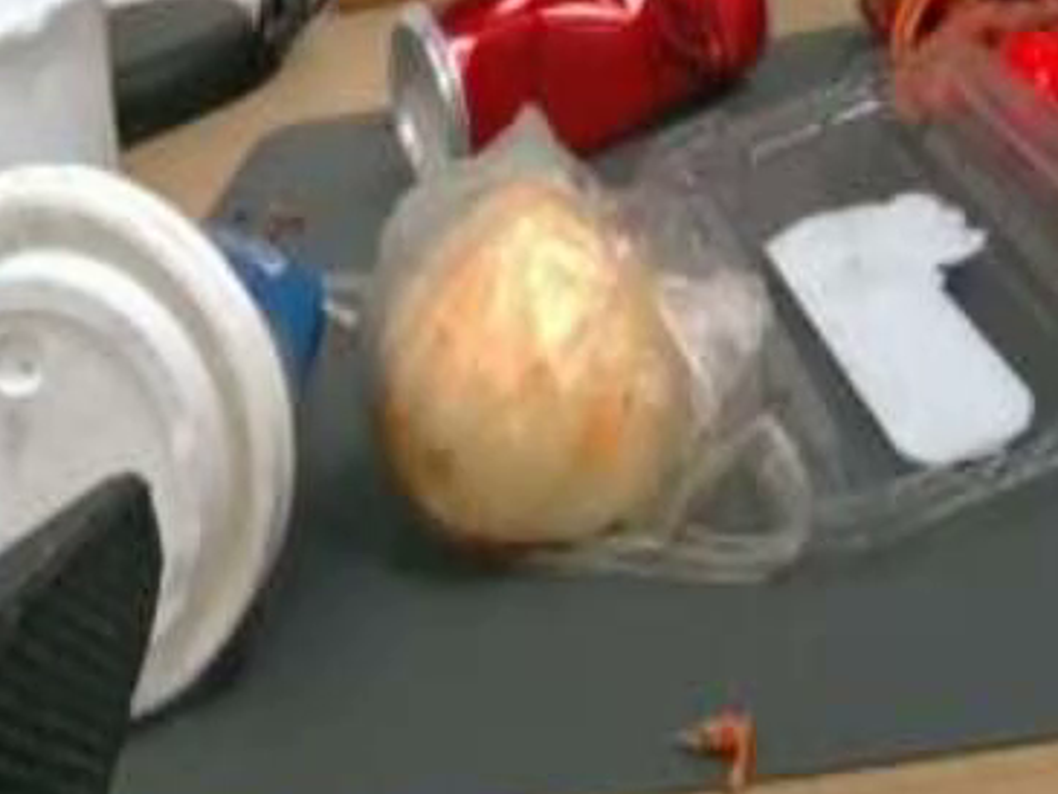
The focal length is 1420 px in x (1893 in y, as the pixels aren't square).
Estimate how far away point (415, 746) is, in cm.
28.1
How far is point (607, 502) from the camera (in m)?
0.314
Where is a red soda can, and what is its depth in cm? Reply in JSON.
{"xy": [613, 33], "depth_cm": 52.2}
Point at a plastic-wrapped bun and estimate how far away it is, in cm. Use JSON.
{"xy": [534, 401], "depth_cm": 31.0}
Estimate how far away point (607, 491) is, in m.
0.313
